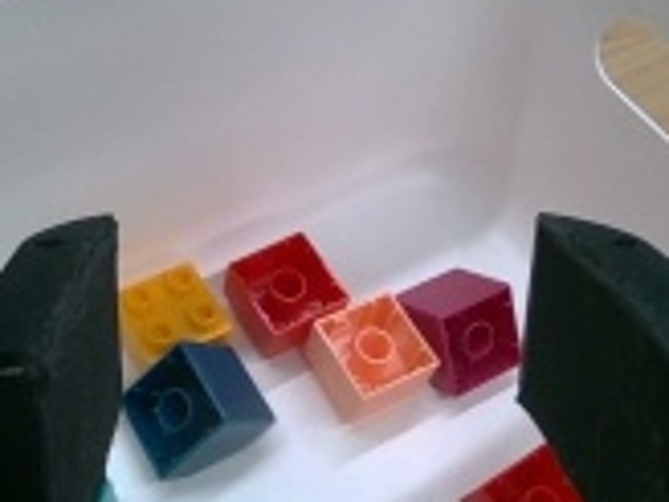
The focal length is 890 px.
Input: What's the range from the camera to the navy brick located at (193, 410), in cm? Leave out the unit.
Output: 27
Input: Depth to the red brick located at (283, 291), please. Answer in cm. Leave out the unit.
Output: 31
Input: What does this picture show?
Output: It shows a robot gripper's view of colorful toy bricks lying in a white container.
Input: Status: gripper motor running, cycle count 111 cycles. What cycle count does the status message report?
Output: 111 cycles
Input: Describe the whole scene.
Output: Several colorful toy bricks lie scattered in a white container, in colors including yellow, red, salmon, purple and navy. Two dark gripper fingers frame the view on the left and right. A wooden surface shows through an opening at the upper right.
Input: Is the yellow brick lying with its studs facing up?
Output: Yes, its studs are facing up.
